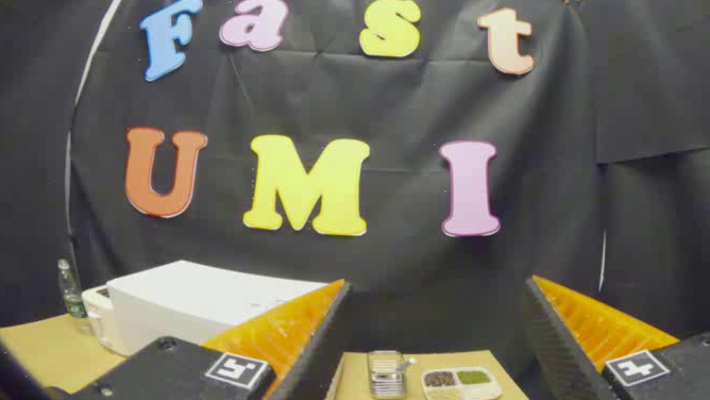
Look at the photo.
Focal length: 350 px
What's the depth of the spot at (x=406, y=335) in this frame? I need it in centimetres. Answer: Approx. 90 centimetres
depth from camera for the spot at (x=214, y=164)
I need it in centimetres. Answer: Approx. 96 centimetres
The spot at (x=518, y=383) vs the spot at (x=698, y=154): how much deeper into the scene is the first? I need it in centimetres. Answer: Approx. 39 centimetres
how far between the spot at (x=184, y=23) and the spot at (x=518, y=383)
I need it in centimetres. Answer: Approx. 175 centimetres
